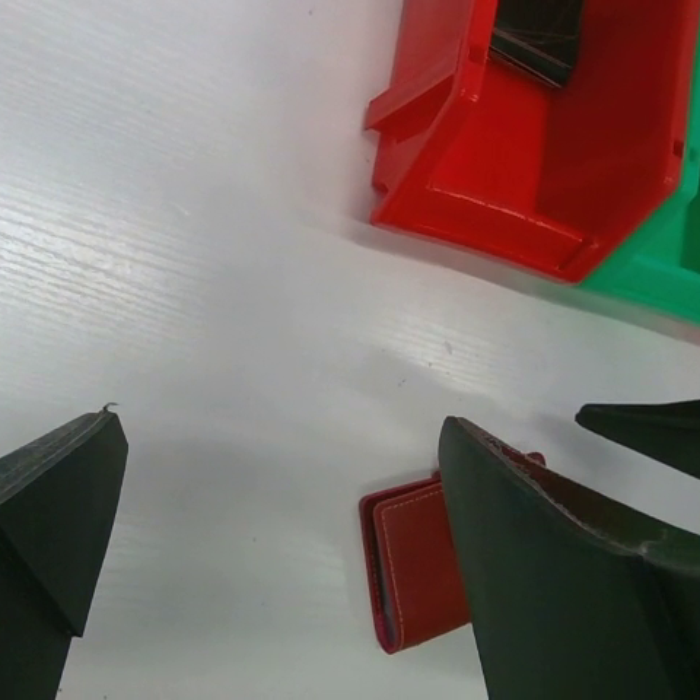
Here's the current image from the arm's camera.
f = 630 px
Right now, the dark card at pixel <540, 28> is 279 mm from the gripper tips.
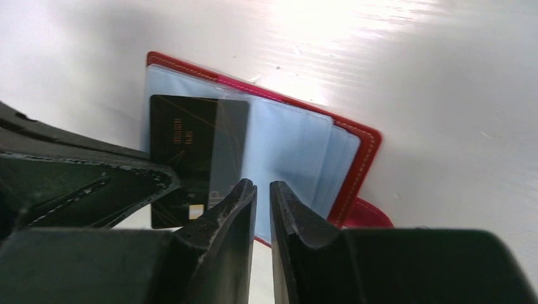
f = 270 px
Right now, the dark card at pixel <183, 139> is 55 mm from the gripper tips.
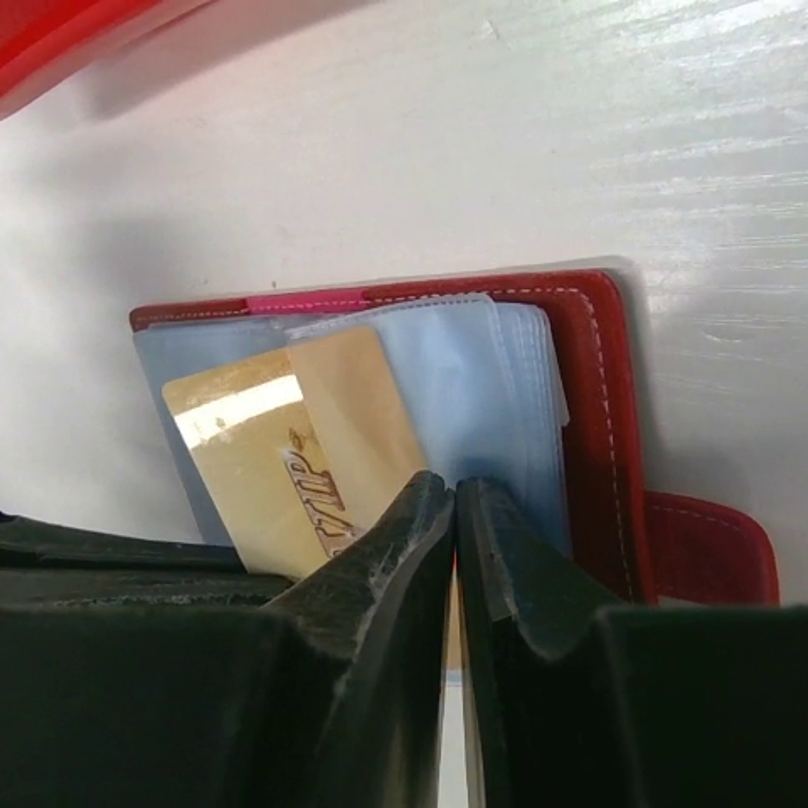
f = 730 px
Right now, the card holder at pixel <598, 438> is 35 mm from the gripper tips.
